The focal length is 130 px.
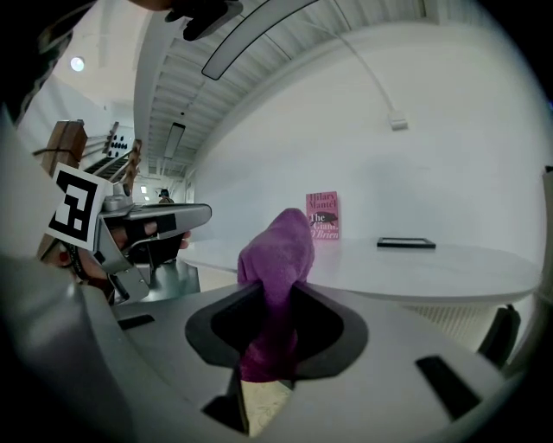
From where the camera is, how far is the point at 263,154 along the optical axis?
1.05 m

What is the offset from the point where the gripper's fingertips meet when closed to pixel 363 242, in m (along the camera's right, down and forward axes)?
(0.370, 0.054, 0.375)

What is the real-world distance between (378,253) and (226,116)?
2419 mm

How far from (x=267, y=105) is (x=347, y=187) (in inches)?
44.95

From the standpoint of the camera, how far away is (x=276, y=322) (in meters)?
0.09

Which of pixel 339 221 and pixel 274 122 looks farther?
pixel 274 122

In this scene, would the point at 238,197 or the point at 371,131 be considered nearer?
the point at 371,131

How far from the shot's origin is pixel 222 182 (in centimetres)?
152.6

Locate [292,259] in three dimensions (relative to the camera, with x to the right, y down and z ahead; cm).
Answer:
(1.3, 3.4, 10.3)

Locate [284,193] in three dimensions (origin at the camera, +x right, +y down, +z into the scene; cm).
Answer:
(5.6, -16.5, 88.5)

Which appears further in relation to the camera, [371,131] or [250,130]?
[250,130]

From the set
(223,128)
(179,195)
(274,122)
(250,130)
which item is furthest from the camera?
(179,195)

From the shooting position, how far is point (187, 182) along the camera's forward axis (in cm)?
289.4

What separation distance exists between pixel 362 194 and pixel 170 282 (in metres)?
2.57

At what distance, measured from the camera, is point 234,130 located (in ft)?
4.73

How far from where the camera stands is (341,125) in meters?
0.62

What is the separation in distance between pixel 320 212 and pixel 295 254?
1.880 feet

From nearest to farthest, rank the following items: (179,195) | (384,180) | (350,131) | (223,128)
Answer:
(384,180) → (350,131) → (223,128) → (179,195)

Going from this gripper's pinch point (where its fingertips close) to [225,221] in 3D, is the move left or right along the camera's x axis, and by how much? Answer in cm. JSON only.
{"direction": "left", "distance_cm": 57.1}

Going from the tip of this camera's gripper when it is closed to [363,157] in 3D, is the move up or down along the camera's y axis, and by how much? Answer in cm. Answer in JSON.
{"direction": "up", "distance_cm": 35.9}

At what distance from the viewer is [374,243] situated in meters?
0.43

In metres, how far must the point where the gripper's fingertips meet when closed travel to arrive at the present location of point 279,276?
0.02

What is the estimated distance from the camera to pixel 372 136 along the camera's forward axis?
0.52m

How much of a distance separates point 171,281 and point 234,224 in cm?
157.9

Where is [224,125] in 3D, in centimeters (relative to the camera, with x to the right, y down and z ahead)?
(-81.2, -142.9, 169.1)

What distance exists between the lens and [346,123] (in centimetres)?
60.0

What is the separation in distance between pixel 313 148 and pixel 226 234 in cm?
120.1
